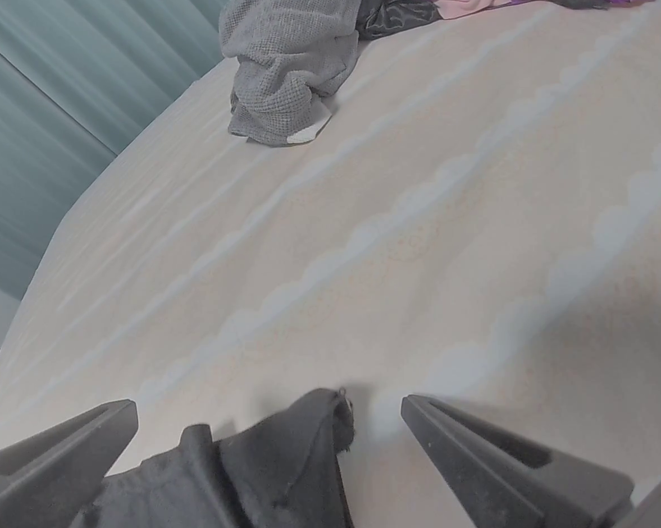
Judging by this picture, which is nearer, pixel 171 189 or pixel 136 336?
pixel 136 336

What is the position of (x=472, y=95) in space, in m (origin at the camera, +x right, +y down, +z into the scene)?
(0.098, -0.108, 0.172)

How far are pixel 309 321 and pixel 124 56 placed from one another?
1479 mm

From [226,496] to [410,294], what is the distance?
0.11 metres

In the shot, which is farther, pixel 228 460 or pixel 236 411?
pixel 236 411

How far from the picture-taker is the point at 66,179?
110.1cm

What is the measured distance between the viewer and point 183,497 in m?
0.10

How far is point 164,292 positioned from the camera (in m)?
0.21

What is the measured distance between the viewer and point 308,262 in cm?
15.9

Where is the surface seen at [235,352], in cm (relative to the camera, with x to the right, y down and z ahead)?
(-5.0, 4.8, 14.7)

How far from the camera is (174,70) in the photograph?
102.3cm

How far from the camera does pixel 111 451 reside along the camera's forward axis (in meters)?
0.06

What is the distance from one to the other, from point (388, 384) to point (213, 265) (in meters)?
0.14

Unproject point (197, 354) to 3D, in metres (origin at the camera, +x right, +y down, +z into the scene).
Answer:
(-0.078, 0.055, 0.158)

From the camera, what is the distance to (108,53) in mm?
845

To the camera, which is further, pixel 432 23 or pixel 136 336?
pixel 432 23

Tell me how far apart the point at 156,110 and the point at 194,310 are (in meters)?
1.39

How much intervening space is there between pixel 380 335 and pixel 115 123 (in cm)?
155.3

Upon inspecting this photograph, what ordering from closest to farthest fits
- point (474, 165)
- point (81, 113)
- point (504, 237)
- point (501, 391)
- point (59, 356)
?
point (501, 391) < point (504, 237) < point (474, 165) < point (59, 356) < point (81, 113)

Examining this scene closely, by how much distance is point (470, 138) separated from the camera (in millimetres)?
154

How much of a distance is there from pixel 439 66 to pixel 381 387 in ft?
0.77

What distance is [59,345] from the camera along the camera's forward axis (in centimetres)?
26.3

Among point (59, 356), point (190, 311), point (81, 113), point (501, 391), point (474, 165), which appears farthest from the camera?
point (81, 113)
